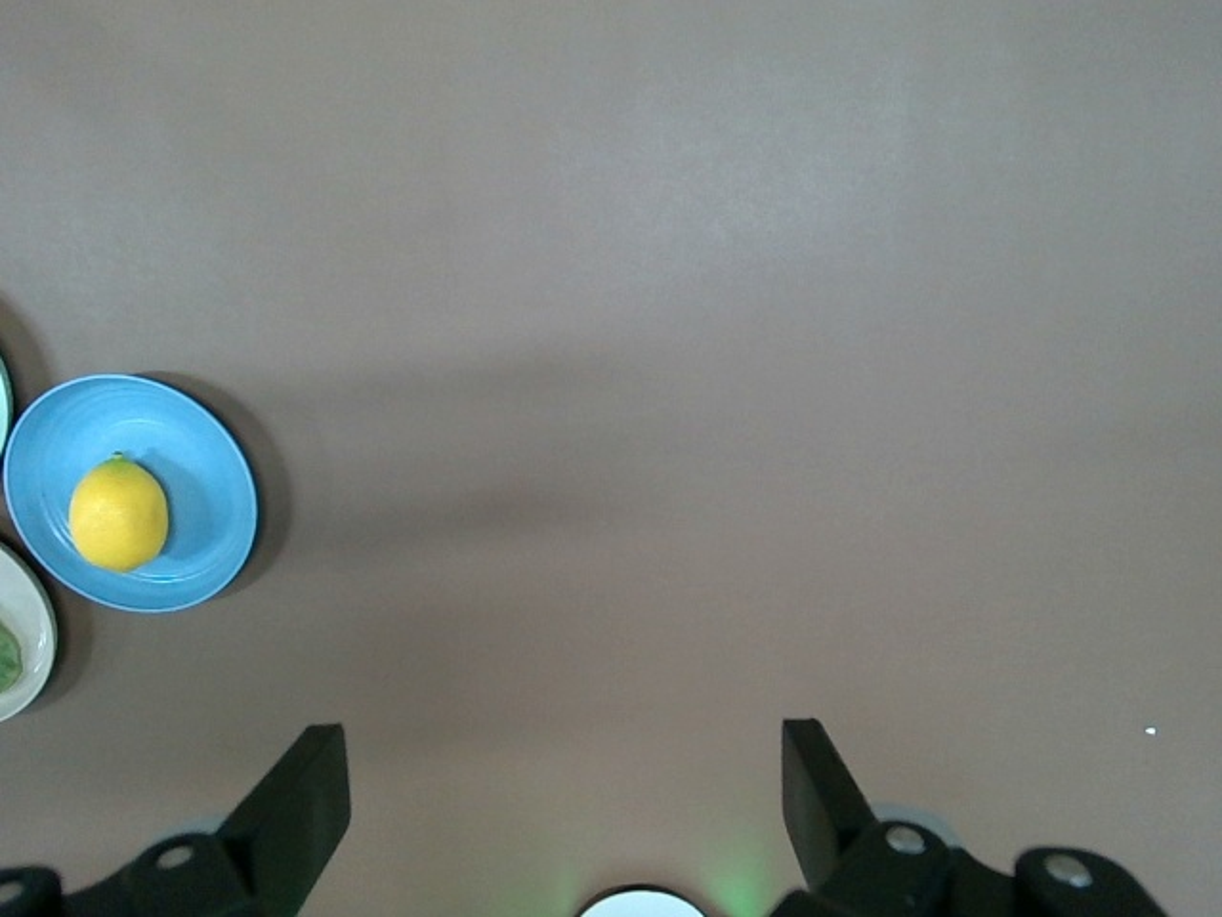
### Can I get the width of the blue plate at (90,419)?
roughly 19.9 centimetres

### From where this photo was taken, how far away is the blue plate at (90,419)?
roughly 58.0 centimetres

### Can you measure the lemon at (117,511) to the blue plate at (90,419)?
roughly 8.8 centimetres

